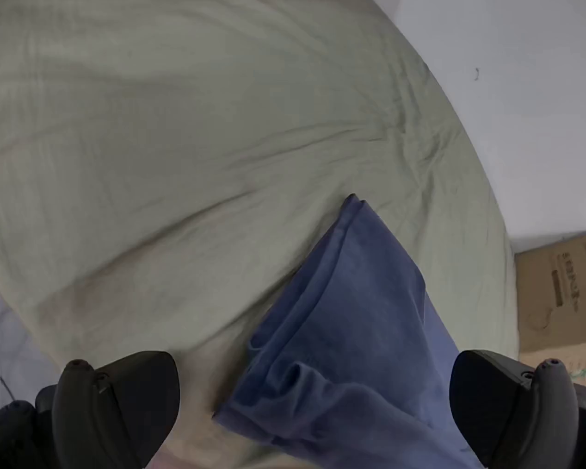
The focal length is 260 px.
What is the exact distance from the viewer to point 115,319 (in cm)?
8.8

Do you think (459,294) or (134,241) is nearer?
(134,241)

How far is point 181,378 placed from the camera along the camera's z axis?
0.097 m

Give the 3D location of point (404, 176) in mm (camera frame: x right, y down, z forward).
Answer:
(132, -70, 289)

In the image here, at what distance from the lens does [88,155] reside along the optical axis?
9.5 centimetres

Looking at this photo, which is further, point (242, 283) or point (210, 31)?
point (210, 31)

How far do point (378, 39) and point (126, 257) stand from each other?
2.050ft

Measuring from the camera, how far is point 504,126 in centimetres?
77.2

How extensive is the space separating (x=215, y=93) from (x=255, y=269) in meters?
0.114

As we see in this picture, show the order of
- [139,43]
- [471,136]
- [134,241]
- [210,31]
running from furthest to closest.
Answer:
[471,136]
[210,31]
[139,43]
[134,241]

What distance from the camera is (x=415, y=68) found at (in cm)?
59.8

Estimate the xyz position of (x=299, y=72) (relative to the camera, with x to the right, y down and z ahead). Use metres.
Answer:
(0.004, -0.151, 0.217)

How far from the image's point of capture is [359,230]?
0.194m

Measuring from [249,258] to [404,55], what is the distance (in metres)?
0.738

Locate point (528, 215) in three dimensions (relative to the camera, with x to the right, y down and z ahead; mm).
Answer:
(1115, -94, 911)

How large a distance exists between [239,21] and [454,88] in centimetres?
99.1

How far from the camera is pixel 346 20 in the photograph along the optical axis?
37.2cm

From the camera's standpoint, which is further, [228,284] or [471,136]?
[471,136]

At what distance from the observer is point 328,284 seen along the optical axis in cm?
16.1

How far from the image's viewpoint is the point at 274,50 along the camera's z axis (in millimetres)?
205

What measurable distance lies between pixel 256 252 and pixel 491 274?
24.40 inches

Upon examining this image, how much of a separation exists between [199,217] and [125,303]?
5.4 centimetres

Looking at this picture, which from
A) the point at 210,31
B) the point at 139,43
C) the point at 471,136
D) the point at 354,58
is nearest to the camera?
the point at 139,43
